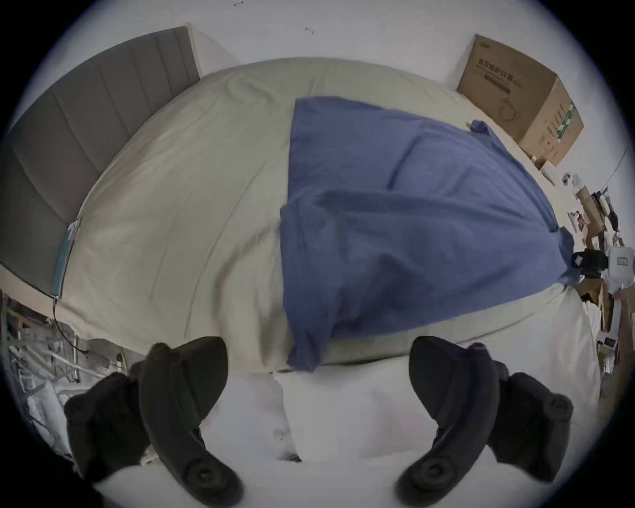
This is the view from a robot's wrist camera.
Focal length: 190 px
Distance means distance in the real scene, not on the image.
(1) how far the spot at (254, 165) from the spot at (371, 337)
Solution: 0.209 m
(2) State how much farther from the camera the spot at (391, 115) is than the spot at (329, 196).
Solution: 0.091 m
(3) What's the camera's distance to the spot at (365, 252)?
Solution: 0.156 m
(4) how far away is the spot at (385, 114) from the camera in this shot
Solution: 0.269 m
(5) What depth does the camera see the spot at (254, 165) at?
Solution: 0.192 m
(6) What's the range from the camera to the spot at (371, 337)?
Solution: 0.133 m
